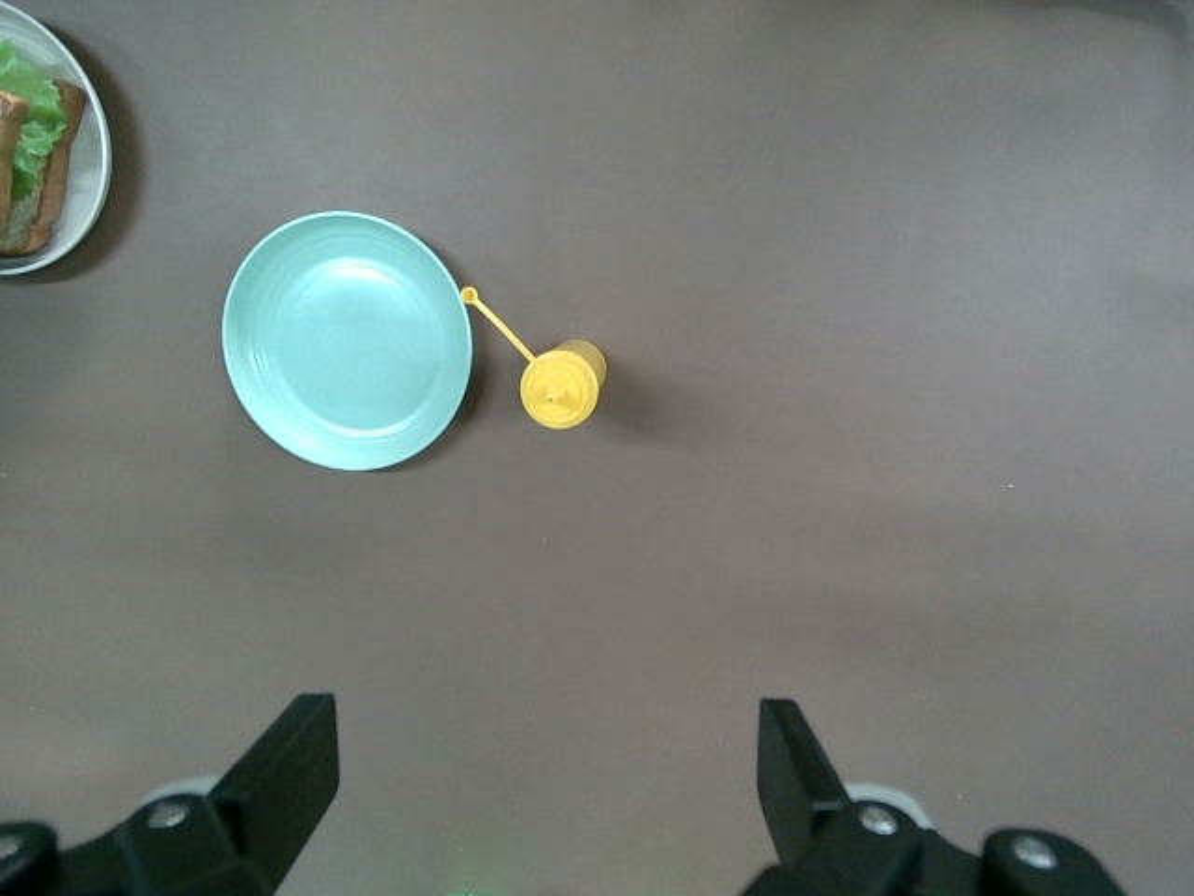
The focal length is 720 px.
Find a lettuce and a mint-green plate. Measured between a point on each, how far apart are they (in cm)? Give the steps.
Lettuce: at (30, 148), depth ≈ 54.1 cm
Mint-green plate: at (346, 322), depth ≈ 57.2 cm
Difference in the image plane ≈ 26.1 cm
Depth difference = 57.2 - 54.1 = 3.1 cm
Straight-line distance = √(difference in the image plane² + depth difference²) = √(26.1² + 3.1²) = 26.3 cm
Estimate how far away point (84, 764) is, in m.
0.67
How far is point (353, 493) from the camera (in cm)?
60.7
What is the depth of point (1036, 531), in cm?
58.1
